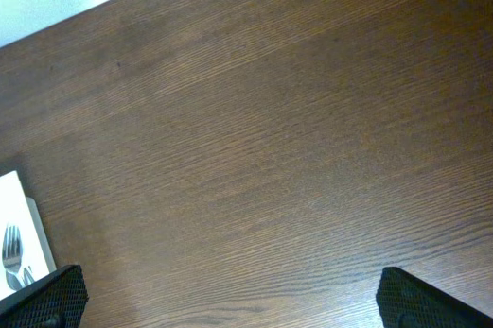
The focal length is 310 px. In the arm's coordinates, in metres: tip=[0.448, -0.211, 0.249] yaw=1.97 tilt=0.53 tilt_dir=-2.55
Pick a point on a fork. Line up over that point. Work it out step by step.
Fork: pixel (13, 245)
Going straight down, the gripper lands at: (254, 221)
Offset right in the picture ≈ -0.285 m
Offset up in the picture ≈ -0.033 m
Picture right, in the arm's axes = (cos(yaw), sin(yaw)) = (cos(1.97), sin(1.97)) = (-0.389, 0.921)
Picture up, in the arm's axes = (-sin(yaw), cos(yaw)) = (-0.921, -0.389)
Move = offset right * picture right + offset up * picture up = -0.285 * (-0.389, 0.921) + (-0.033) * (-0.921, -0.389) = (0.141, -0.250) m
New position = tip + move = (0.448, -0.211) + (0.141, -0.250) = (0.589, -0.461) m
Length of the move = sqrt(0.141^2 + (-0.250)^2) = 0.287 m
Already lined up (within 0.02 m)? 0.287 >= 0.02, so no
